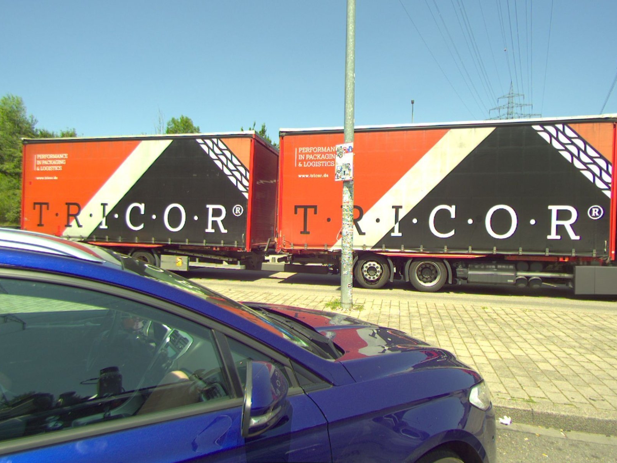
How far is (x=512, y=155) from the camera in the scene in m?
8.97

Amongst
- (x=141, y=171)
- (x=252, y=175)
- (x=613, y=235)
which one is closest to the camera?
(x=613, y=235)

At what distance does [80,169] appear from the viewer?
11286mm

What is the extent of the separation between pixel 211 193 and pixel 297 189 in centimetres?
243

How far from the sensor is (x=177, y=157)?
34.8 feet

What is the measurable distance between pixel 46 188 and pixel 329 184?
8902 millimetres

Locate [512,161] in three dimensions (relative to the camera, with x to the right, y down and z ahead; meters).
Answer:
(4.75, -1.56, 9.03)

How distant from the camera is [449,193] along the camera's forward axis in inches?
365

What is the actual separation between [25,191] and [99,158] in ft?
9.50

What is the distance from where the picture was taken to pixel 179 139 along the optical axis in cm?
1068

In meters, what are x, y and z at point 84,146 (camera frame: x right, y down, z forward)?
(-6.77, -2.45, 11.29)

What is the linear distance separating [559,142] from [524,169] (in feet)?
3.09

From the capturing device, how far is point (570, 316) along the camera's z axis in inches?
248

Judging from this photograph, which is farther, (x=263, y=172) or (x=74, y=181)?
(x=74, y=181)

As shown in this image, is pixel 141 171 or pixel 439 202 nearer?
pixel 439 202

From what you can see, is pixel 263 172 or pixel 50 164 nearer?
pixel 263 172

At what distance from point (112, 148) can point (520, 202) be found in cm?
1106

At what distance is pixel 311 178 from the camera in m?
9.89

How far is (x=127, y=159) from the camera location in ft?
36.1

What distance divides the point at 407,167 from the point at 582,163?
3829mm

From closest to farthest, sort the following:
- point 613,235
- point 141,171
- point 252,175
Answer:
point 613,235
point 141,171
point 252,175

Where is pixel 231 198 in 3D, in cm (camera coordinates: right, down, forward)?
(-212, -88, 1036)

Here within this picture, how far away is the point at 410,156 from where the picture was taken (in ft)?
30.9
